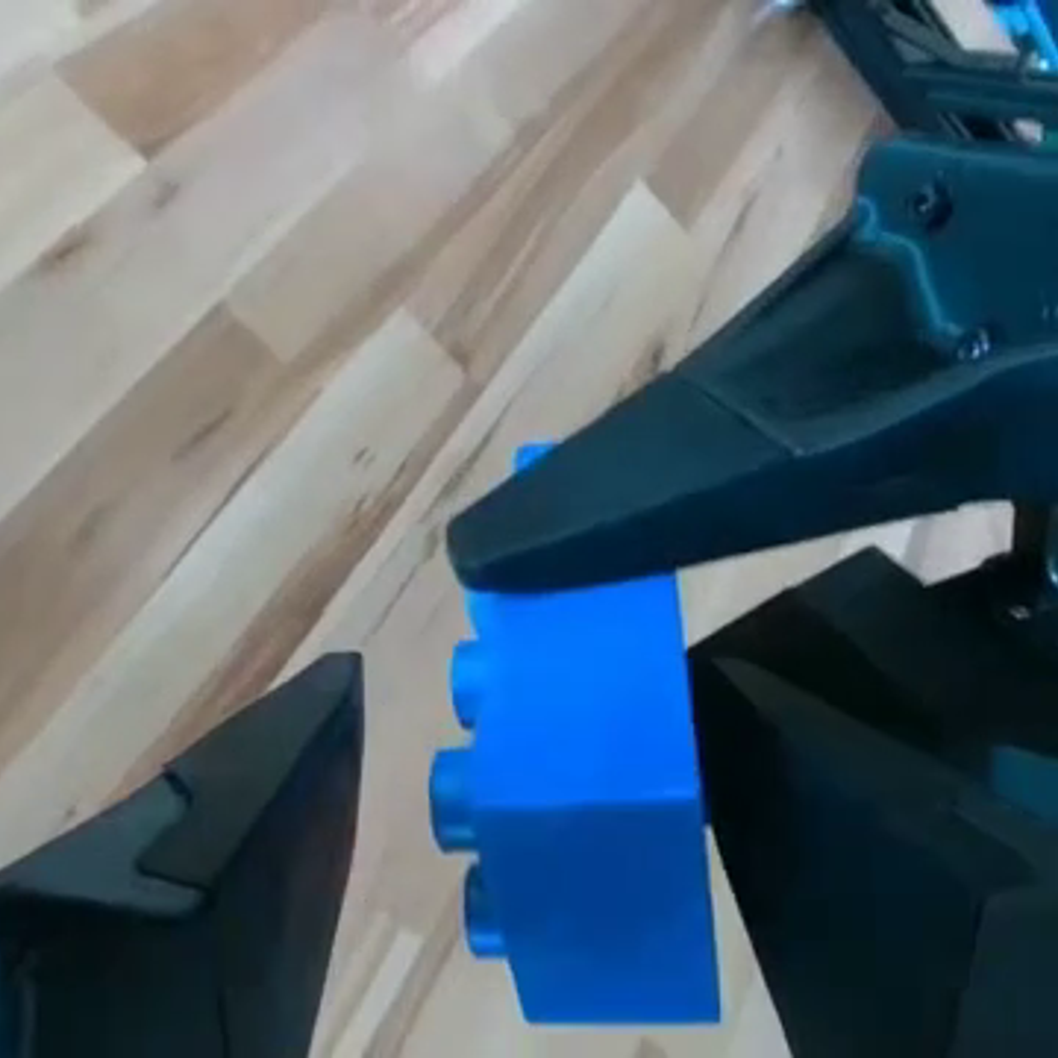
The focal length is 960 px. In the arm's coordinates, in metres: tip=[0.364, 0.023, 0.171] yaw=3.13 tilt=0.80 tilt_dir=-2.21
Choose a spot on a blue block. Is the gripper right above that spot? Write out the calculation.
Blue block: pixel (565, 797)
Going straight down, the gripper lands at: (547, 703)
Gap right in the image ≈ -0.008 m
Gap up in the image ≈ -0.011 m
Image right, in the arm's axes = (cos(yaw), sin(yaw)) = (cos(3.13), sin(3.13)) = (-1.000, 0.012)
Image up, in the arm's axes = (-sin(yaw), cos(yaw)) = (-0.012, -1.000)
Move = gap right × image right + gap up × image up = -0.008 × (-1.000, 0.012) + (-0.011) × (-0.012, -1.000) = (0.008, 0.011) m
New position = tip + move = (0.364, 0.023) + (0.008, 0.011) = (0.372, 0.034) m
Distance to move = √(0.008² + 0.011²) = 0.014 m
Lined up (within 0.02 m)? 0.014 < 0.02, so yes
